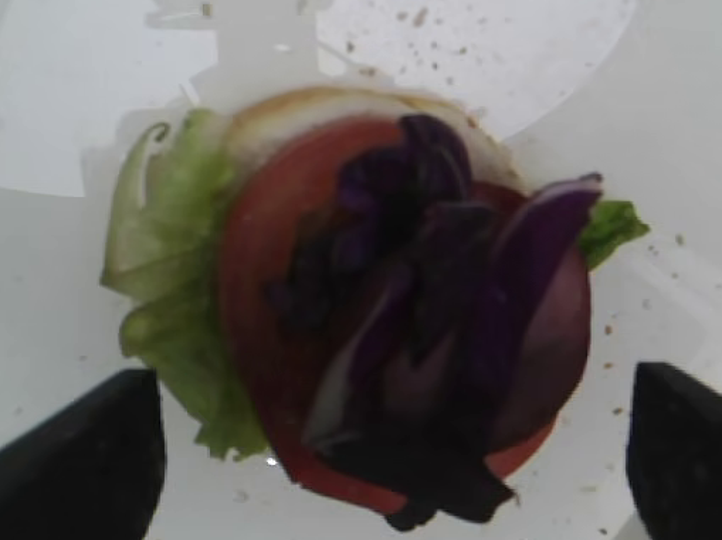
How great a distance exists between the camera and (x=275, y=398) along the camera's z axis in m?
0.140

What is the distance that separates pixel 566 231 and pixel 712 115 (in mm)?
73

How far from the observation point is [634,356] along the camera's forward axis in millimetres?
189

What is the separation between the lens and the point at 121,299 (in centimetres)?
16.5

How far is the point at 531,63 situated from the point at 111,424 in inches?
4.51

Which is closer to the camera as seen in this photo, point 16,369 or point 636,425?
point 636,425

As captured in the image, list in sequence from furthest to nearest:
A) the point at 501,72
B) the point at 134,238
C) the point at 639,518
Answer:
the point at 501,72, the point at 134,238, the point at 639,518

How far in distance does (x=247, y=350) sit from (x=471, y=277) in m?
0.048

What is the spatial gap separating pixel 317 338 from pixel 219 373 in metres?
0.023

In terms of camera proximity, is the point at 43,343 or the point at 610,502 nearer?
the point at 610,502

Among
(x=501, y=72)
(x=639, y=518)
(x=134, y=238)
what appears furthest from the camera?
(x=501, y=72)

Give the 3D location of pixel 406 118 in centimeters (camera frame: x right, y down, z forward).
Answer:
(0.8, -2.7, 12.1)

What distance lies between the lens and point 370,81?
152mm

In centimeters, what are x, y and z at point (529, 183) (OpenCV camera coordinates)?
(4.1, -2.1, 16.5)

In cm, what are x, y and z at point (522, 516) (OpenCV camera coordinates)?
(4.8, 7.3, 20.7)

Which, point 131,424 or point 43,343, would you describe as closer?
point 131,424

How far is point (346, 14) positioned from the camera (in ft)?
0.480

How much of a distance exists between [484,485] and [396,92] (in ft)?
0.276

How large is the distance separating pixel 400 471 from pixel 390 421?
0.010 m

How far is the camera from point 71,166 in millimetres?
152

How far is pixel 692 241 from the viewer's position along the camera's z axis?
177 mm

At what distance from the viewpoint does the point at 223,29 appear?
0.145 metres

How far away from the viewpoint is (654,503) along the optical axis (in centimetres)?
9.5
